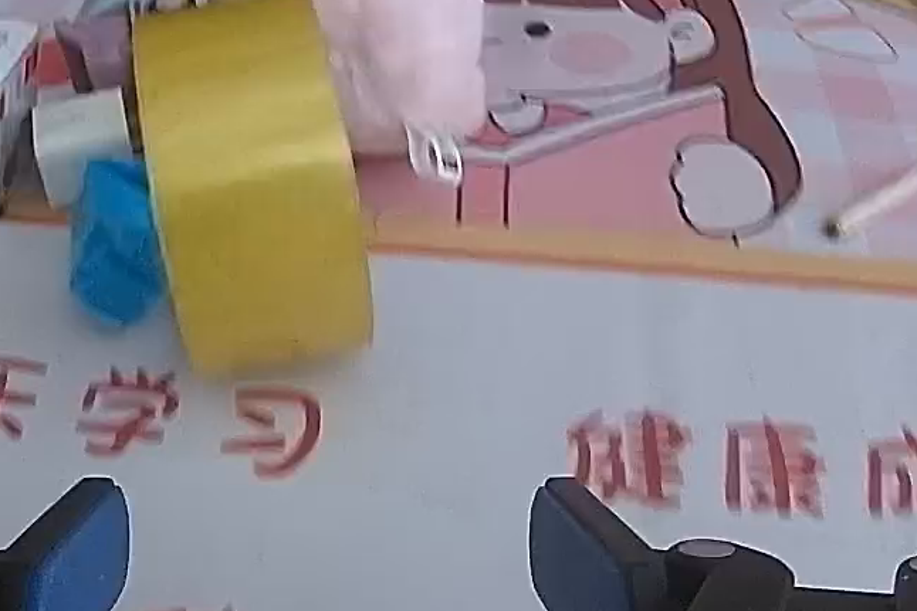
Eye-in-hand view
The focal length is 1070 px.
Q1. To place the yellow tape roll at the horizontal centre of the image, should we move it left or right?
A: left B: right
A1. B

Q2. Does the yellow tape roll span more than 3.1 cm in width?
A: No B: Yes
A2. B

